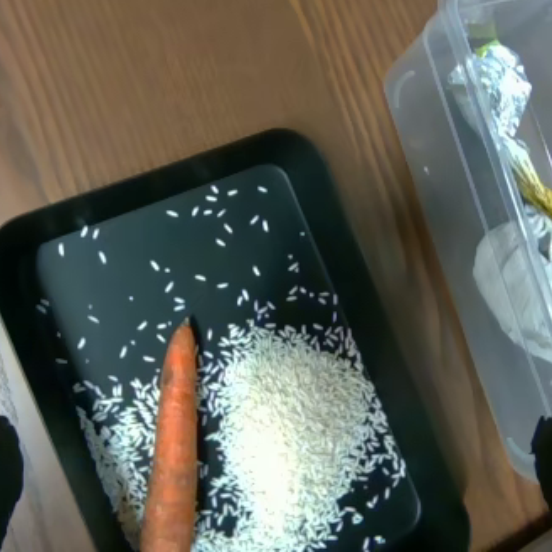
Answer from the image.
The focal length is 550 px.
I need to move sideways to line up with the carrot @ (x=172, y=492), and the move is 2.1 inches to the left.
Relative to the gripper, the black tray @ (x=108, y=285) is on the left.
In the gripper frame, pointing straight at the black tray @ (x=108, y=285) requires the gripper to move down.
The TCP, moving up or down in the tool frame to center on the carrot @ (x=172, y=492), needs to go 6.6 inches down.
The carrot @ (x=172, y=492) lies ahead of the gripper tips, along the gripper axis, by 5.1 inches.
